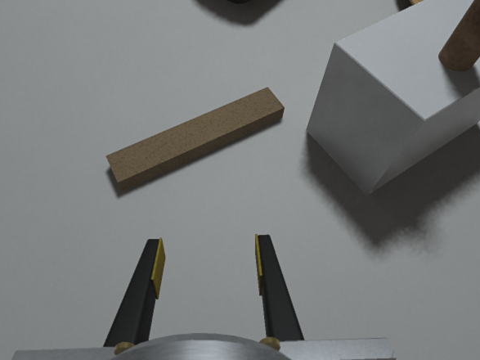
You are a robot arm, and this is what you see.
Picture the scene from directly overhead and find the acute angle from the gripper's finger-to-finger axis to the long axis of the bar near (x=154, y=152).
~28°
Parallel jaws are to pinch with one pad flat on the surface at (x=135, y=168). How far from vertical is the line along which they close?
~1°
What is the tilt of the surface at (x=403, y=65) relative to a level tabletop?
~0°
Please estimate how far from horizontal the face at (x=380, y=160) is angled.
~90°
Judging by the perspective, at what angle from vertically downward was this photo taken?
~29°
